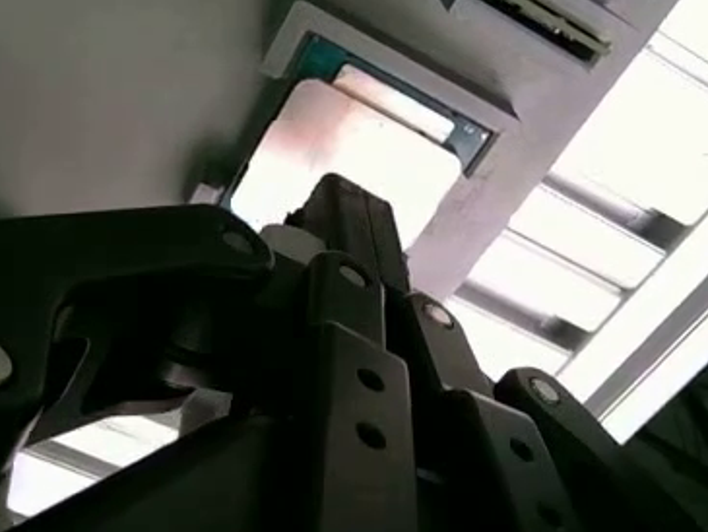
Measured from the camera, the surface at x=462, y=86 is 172 millimetres away.
As for the surface at x=623, y=410 and the surface at x=466, y=185, the farther away is the surface at x=623, y=410.
When the surface at x=218, y=270 and the surface at x=697, y=412 are compared by camera distance, the farther is the surface at x=697, y=412.
Of the pair the surface at x=140, y=515 and the surface at x=144, y=193, the one farther out is the surface at x=144, y=193.
